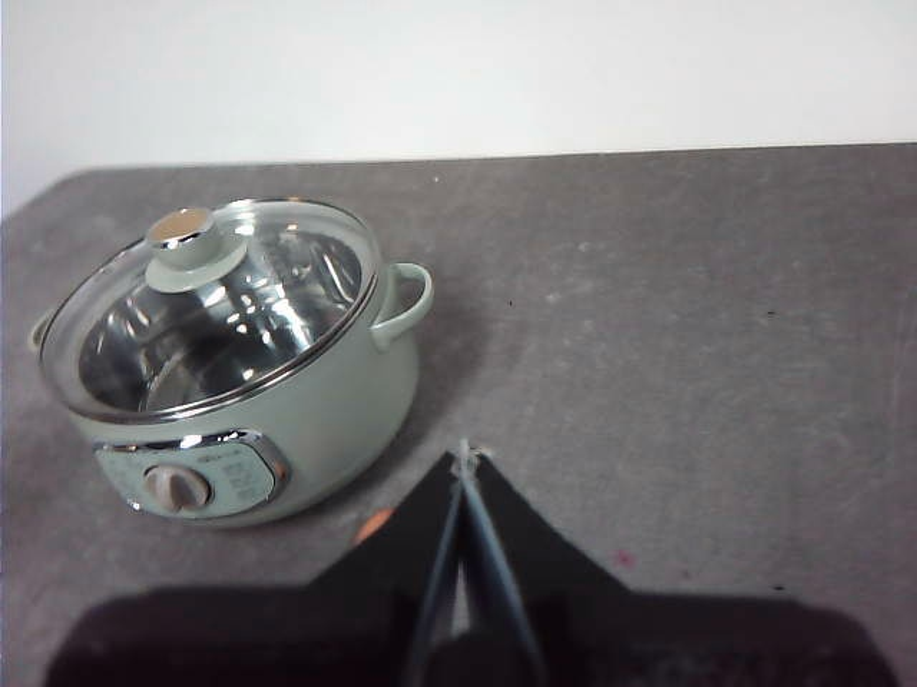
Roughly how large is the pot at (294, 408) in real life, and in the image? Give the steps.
True span ≈ 22.0 cm
Edges: (96, 458), (383, 262)
Span in pixels = √((383 - 96)² + (458 - 262)²) = 348 px
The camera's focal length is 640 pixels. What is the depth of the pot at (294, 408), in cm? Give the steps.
Distance from the camera = focal length · true span / span in pixels = 640 · 22.0 / 348 = 40.5 cm
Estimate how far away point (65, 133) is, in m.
0.98
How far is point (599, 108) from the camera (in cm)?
74.2
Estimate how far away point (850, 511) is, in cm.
40.1
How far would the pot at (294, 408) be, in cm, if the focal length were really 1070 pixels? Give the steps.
Distance from the camera = focal length · true span / span in pixels = 1070 · 22.0 / 348 = 67.6 cm
